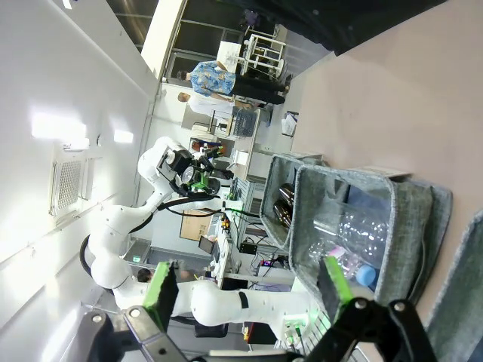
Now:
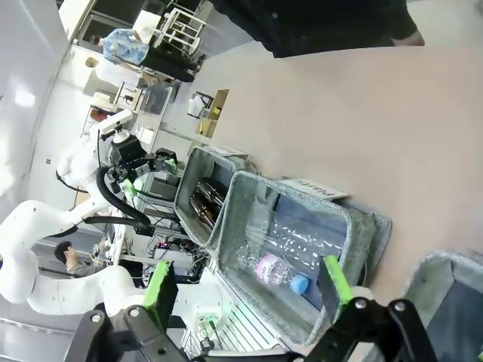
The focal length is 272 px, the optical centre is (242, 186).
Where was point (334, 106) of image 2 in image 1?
[387, 87]
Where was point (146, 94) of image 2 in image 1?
[237, 119]
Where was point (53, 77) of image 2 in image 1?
[149, 115]
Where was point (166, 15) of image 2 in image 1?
[246, 42]
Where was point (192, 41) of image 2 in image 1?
[276, 63]
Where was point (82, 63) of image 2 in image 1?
[175, 99]
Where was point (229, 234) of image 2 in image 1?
[301, 231]
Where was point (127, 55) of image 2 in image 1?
[216, 86]
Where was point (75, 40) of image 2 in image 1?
[164, 78]
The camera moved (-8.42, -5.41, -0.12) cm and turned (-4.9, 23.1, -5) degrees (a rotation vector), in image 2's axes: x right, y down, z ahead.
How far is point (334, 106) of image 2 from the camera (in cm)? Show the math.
In image 1: (387, 87)
Lens distortion: too large to triangulate
Estimated depth ≈ 51.1 cm
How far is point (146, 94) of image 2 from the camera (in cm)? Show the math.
In image 1: (237, 119)
Lens distortion: too large to triangulate
Estimated depth ≈ 214.3 cm
